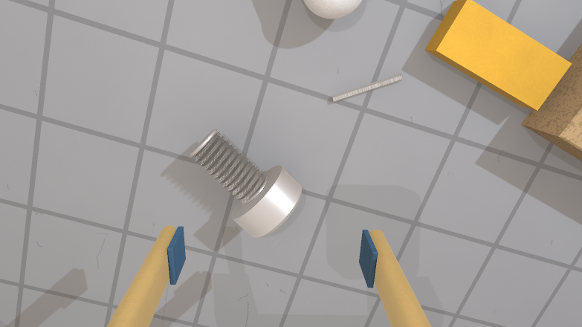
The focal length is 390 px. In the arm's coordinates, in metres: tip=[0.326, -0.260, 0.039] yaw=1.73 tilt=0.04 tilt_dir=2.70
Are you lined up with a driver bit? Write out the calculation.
Driver bit: pixel (367, 88)
Where the gripper would land: (271, 192)
Gap right in the picture ≈ 0.049 m
Gap up in the picture ≈ 0.047 m
Picture right, in the arm's axes = (cos(yaw), sin(yaw)) = (cos(1.73), sin(1.73)) = (-0.159, 0.987)
Picture up, in the arm's axes = (-sin(yaw), cos(yaw)) = (-0.987, -0.159)
Move = gap right * picture right + gap up * picture up = 0.049 * (-0.159, 0.987) + 0.047 * (-0.987, -0.159) = (-0.054, 0.041) m
New position = tip + move = (0.326, -0.260) + (-0.054, 0.041) = (0.272, -0.219) m
Distance to move = sqrt((-0.054)^2 + 0.041^2) = 0.068 m
Lined up (within 0.02 m)? 0.068 >= 0.02, so no
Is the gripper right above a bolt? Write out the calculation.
Bolt: pixel (250, 186)
Where the gripper would land: (271, 192)
Gap right in the picture ≈ -0.011 m
Gap up in the picture ≈ 0.000 m
Picture right, in the arm's axes = (cos(yaw), sin(yaw)) = (cos(1.73), sin(1.73)) = (-0.159, 0.987)
Picture up, in the arm's axes = (-sin(yaw), cos(yaw)) = (-0.987, -0.159)
Move = gap right * picture right + gap up * picture up = -0.011 * (-0.159, 0.987) + 0.000 * (-0.987, -0.159) = (0.002, -0.011) m
New position = tip + move = (0.326, -0.260) + (0.002, -0.011) = (0.328, -0.271) m
Distance to move = sqrt(0.002^2 + (-0.011)^2) = 0.011 m
Lined up (within 0.02 m)? 0.011 < 0.02, so yes
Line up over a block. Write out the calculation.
Block: pixel (497, 54)
Where the gripper would land: (271, 192)
Gap right in the picture ≈ 0.109 m
Gap up in the picture ≈ 0.066 m
Picture right, in the arm's axes = (cos(yaw), sin(yaw)) = (cos(1.73), sin(1.73)) = (-0.159, 0.987)
Picture up, in the arm's axes = (-sin(yaw), cos(yaw)) = (-0.987, -0.159)
Move = gap right * picture right + gap up * picture up = 0.109 * (-0.159, 0.987) + 0.066 * (-0.987, -0.159) = (-0.082, 0.097) m
New position = tip + move = (0.326, -0.260) + (-0.082, 0.097) = (0.244, -0.163) m
Distance to move = sqrt((-0.082)^2 + 0.097^2) = 0.127 m
Lined up already (within 0.02 m)? 0.127 >= 0.02, so no
